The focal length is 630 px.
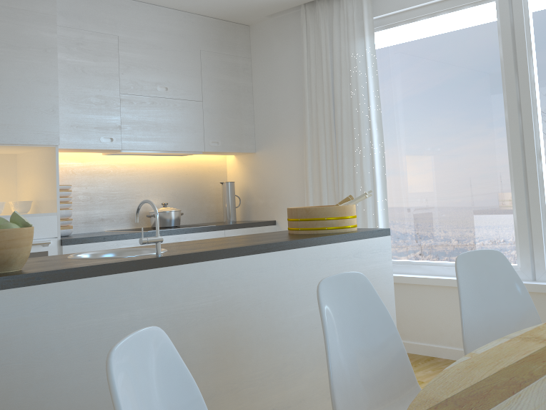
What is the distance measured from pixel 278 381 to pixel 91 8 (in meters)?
3.00

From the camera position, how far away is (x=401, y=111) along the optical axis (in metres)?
4.69

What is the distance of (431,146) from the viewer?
14.9 ft

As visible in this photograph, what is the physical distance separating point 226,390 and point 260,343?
0.82ft

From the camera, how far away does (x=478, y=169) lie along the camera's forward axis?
431 cm

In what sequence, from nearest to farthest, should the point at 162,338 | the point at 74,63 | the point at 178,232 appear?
the point at 162,338 < the point at 74,63 < the point at 178,232

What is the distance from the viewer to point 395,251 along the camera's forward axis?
479 cm

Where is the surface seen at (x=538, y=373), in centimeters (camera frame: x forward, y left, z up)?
(149, -60, -37)

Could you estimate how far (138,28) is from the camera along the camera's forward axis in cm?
471

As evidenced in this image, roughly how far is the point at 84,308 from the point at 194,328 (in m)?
0.49

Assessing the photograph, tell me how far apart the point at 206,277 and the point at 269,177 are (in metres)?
3.04

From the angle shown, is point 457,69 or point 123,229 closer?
point 457,69

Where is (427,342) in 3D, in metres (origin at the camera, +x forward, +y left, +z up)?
(4.55, -1.07, -0.95)

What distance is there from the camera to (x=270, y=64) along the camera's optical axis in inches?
214

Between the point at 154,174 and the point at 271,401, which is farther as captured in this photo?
the point at 154,174

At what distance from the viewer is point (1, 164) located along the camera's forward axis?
4.32m

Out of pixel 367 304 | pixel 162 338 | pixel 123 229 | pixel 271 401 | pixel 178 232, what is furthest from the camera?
pixel 123 229

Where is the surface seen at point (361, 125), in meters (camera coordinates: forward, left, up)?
(4.71, -0.66, 0.59)

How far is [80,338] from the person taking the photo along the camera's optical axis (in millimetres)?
2124

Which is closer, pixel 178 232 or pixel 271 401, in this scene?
pixel 271 401

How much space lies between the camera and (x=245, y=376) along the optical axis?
2672 mm

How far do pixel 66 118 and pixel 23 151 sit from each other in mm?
361

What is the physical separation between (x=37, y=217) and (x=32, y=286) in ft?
6.73
